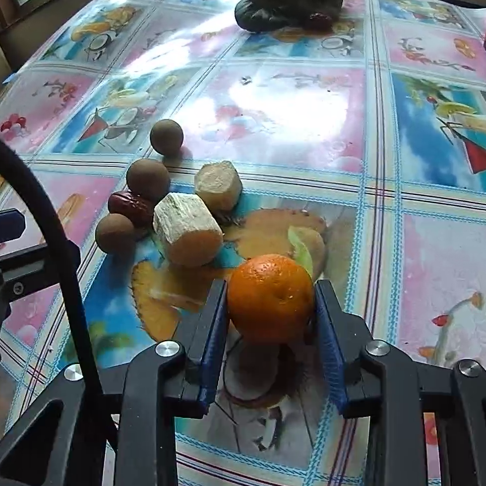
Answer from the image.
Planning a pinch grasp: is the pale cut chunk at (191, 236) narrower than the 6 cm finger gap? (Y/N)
Y
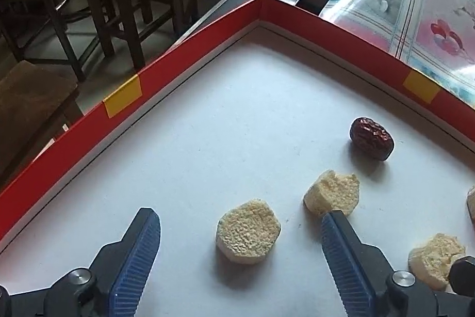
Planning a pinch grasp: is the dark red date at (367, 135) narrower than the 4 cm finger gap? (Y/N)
Y
